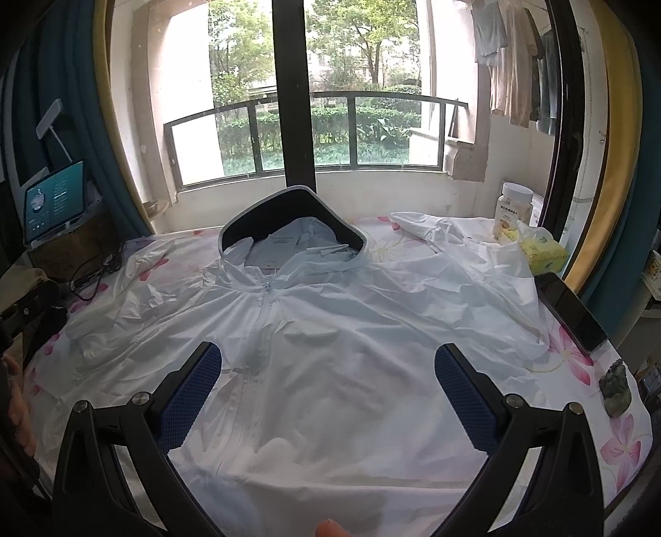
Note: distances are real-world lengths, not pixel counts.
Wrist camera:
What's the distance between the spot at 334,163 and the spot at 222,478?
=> 1990 mm
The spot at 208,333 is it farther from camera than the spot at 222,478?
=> yes
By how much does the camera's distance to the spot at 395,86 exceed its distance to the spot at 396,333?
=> That's about 1251 mm.
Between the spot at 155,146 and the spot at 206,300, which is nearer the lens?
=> The closer one is the spot at 206,300.
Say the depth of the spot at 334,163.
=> The spot at 334,163 sits about 1845 mm away.
